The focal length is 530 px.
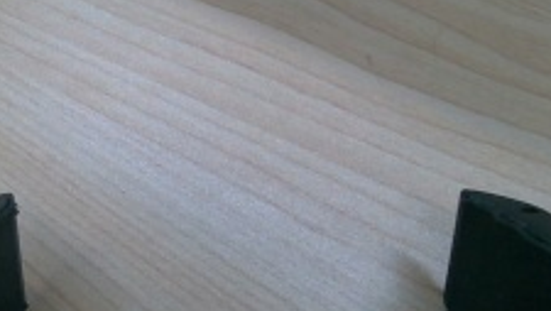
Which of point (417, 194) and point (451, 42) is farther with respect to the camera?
point (451, 42)

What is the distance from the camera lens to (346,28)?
0.465 feet

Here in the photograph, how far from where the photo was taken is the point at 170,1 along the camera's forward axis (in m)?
0.139

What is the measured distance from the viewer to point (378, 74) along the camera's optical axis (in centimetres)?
13.5

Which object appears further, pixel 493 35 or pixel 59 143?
pixel 493 35

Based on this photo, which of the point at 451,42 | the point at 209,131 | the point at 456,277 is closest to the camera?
the point at 456,277

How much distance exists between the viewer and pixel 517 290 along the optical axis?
0.079 meters

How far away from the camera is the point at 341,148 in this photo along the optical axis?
0.122 m

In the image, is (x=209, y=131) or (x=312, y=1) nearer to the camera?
(x=209, y=131)

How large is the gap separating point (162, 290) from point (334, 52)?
2.86 inches

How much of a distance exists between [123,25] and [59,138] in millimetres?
36

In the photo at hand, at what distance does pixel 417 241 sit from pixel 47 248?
74mm

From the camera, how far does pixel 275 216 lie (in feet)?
0.363

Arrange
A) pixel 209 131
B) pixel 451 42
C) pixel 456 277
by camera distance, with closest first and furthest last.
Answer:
pixel 456 277
pixel 209 131
pixel 451 42

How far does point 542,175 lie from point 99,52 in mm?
105

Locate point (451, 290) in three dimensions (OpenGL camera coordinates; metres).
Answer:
(0.032, -0.025, -0.102)

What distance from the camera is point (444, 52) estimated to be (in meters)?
0.141

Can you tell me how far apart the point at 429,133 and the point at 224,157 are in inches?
1.85

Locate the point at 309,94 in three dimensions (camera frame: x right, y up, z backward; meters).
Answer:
(0.007, 0.014, -0.129)

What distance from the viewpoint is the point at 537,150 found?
0.129 m

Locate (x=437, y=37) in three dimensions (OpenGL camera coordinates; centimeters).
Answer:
(4.0, 2.9, -14.3)

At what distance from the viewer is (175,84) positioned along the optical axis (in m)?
0.125

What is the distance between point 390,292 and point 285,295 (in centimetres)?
2.0
